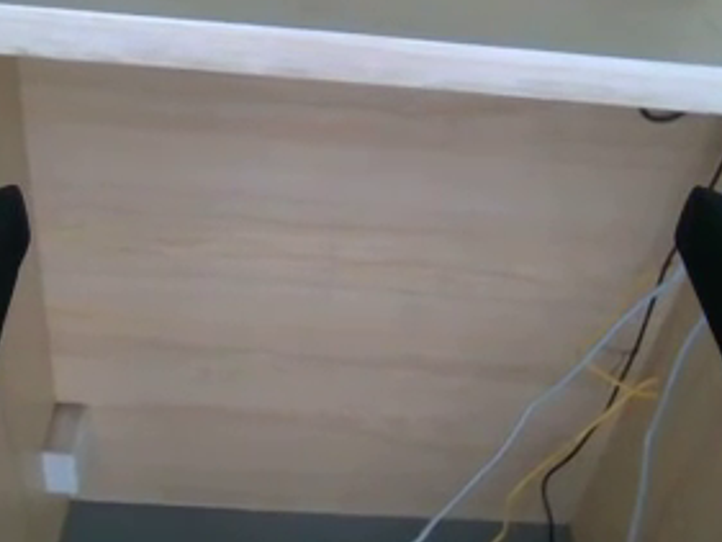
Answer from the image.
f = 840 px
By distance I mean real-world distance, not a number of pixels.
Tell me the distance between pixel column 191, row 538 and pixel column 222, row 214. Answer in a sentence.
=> The estimated distance from pixel column 222, row 214 to pixel column 191, row 538 is 489 mm.
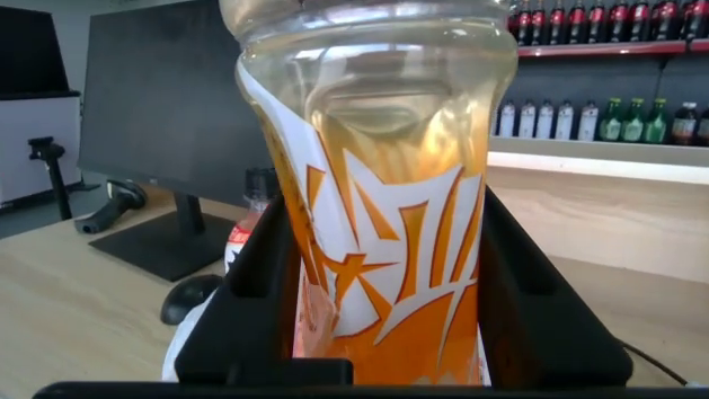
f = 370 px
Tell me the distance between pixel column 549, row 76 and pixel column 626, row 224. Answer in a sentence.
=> The estimated distance from pixel column 626, row 224 to pixel column 549, row 76 is 1560 mm.
